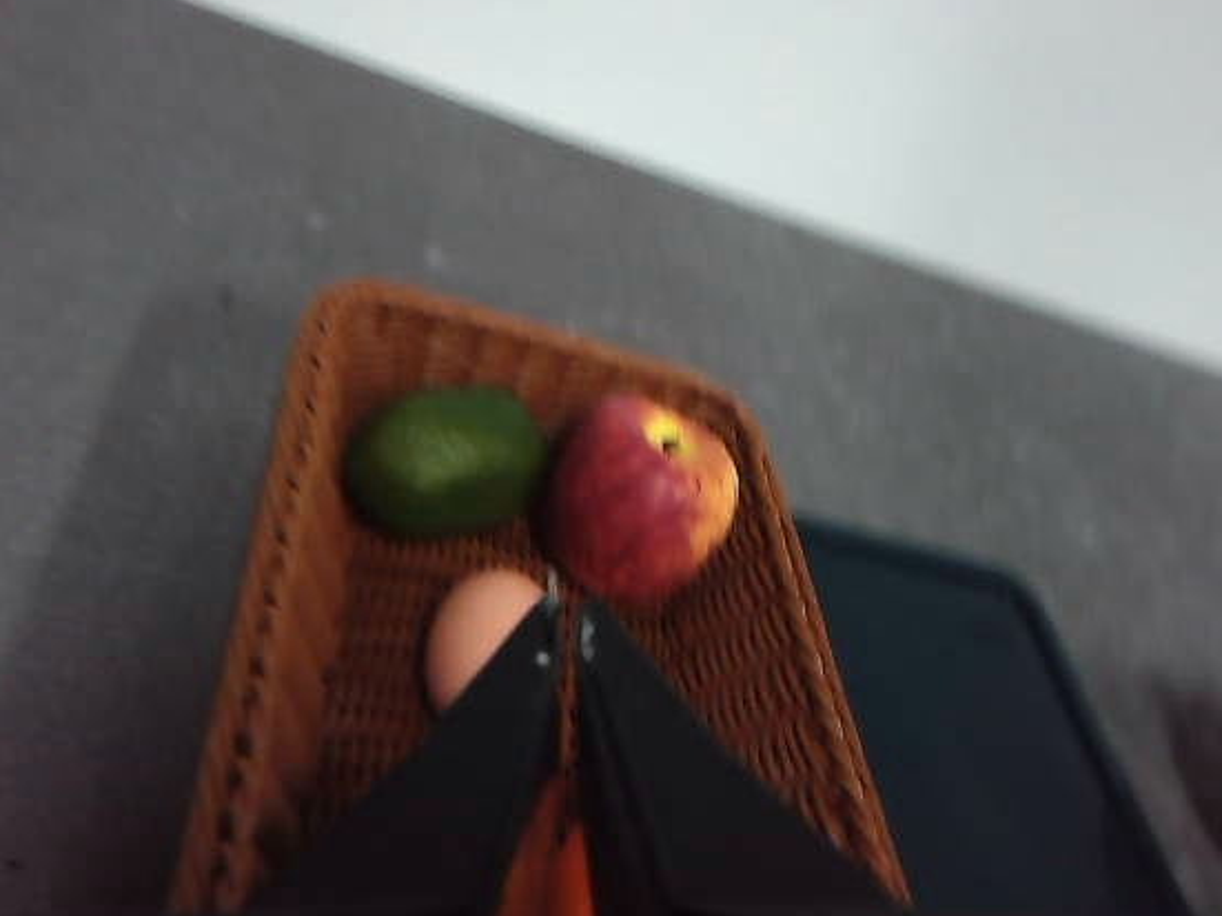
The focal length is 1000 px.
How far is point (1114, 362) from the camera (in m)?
0.83
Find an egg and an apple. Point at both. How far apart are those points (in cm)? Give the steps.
Egg: at (491, 602), depth ≈ 32.3 cm
Apple: at (644, 489), depth ≈ 35.5 cm
Offset across the image ≈ 6.1 cm
Depth offset = 35.5 - 32.3 = 3.2 cm
Straight-line distance = √(offset across the image² + depth offset²) = √(6.1² + 3.2²) = 6.9 cm
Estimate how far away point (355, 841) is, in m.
0.08
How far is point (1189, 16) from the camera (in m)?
0.69
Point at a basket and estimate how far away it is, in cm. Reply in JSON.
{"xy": [318, 710], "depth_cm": 30.7}
